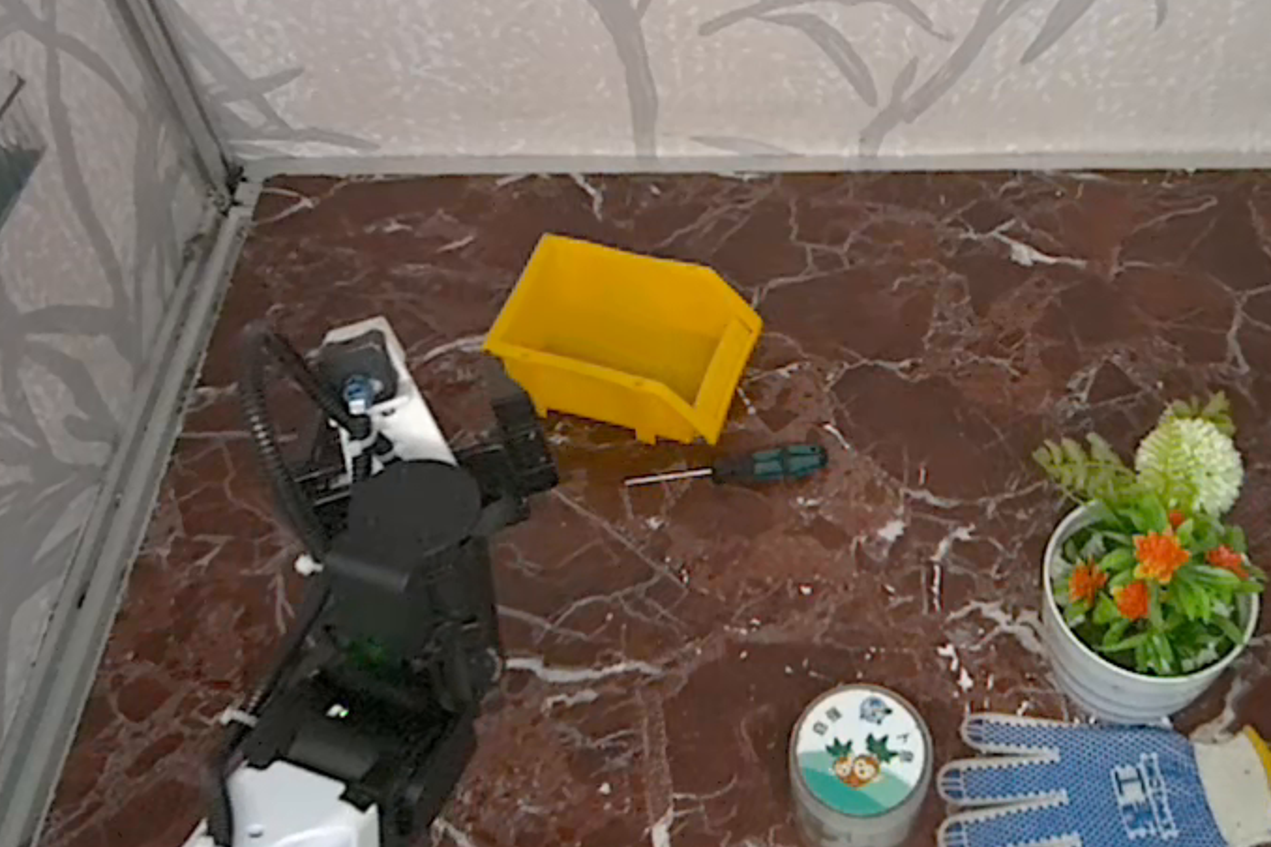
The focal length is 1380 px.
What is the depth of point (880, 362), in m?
1.102
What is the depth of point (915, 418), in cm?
107.1
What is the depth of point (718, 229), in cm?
119.9
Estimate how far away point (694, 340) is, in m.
1.061
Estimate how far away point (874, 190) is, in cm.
122.4
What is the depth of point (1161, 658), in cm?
81.6
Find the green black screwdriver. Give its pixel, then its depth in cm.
(775, 465), 101.6 cm
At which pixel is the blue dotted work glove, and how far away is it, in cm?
(1084, 812), 87.4 cm
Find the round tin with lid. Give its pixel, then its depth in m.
(861, 754), 0.811 m
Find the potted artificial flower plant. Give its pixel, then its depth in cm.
(1153, 600), 77.5 cm
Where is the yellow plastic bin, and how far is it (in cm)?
(651, 343), 106.8 cm
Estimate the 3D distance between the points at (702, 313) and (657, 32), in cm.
27.7
